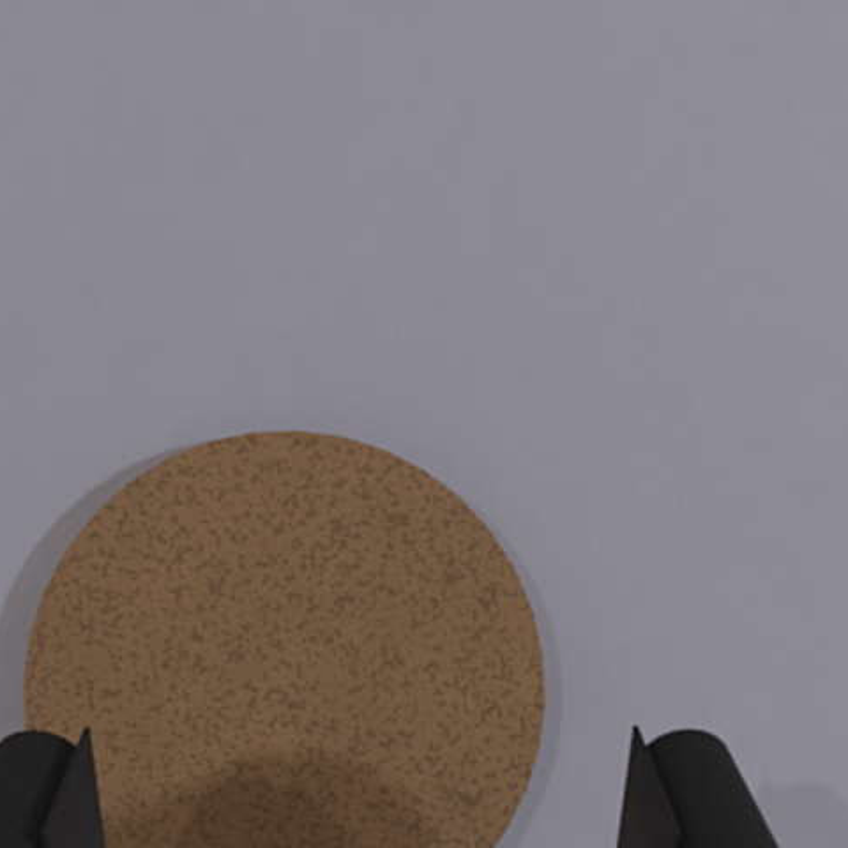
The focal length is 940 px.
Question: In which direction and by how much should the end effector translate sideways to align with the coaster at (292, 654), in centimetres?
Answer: left by 1.2 centimetres

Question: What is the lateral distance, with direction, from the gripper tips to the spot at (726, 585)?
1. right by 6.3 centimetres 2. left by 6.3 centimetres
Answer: 1.

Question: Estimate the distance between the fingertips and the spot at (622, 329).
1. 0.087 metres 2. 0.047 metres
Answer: 1.

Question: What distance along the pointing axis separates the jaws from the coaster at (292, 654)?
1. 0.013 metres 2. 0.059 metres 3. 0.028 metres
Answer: 3.

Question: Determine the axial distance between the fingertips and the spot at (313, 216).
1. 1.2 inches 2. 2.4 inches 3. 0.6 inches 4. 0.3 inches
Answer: 2.

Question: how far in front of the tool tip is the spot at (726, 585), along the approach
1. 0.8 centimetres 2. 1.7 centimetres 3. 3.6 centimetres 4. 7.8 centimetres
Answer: 3.

